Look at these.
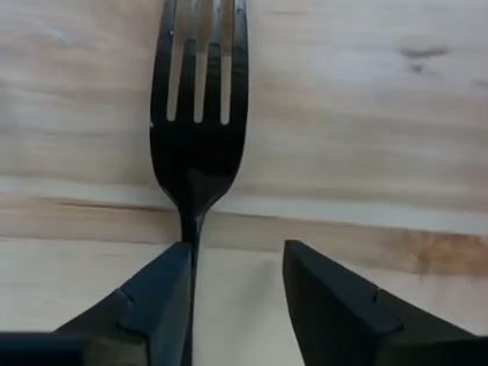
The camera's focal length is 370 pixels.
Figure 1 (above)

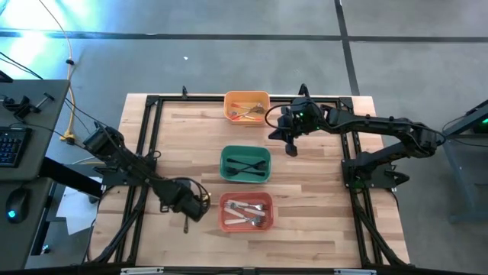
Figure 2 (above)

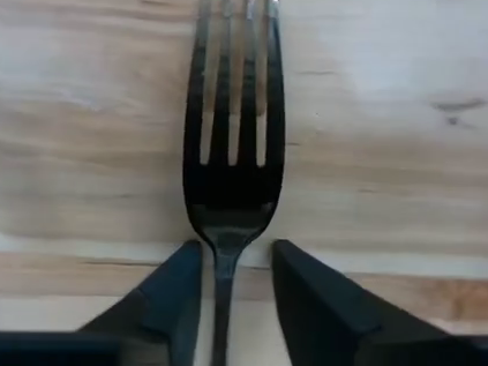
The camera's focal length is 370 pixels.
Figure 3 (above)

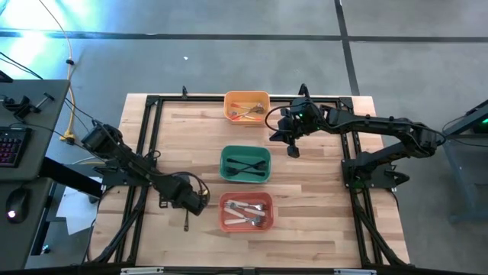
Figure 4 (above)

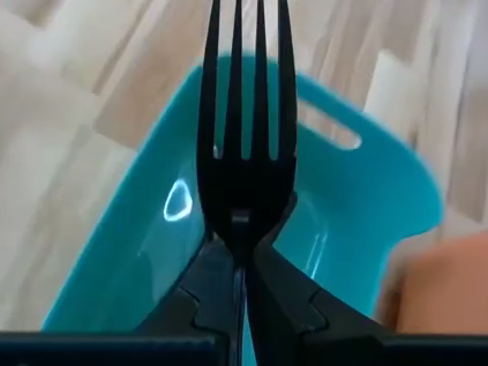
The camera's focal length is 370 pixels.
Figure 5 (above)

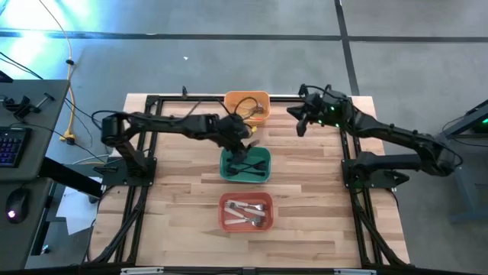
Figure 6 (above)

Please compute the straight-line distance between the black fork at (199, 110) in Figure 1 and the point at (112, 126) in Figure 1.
roughly 0.025 m
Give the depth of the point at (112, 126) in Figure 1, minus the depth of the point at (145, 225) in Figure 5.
-0.114 m
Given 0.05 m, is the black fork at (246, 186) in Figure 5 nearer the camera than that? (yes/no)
no
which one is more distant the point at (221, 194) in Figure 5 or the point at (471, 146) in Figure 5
the point at (471, 146) in Figure 5
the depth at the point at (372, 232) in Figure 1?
roughly 0.119 m
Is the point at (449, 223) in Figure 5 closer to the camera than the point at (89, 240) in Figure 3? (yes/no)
no
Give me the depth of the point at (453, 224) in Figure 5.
roughly 0.308 m
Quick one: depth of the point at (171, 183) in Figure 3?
roughly 0.093 m
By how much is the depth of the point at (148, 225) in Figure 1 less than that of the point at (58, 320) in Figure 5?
0.074 m
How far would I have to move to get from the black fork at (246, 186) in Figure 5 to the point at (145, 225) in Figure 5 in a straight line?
roughly 0.133 m
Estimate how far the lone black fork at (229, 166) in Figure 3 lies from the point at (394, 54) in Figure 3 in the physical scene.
roughly 0.045 m
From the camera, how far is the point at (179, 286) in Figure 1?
roughly 0.078 m
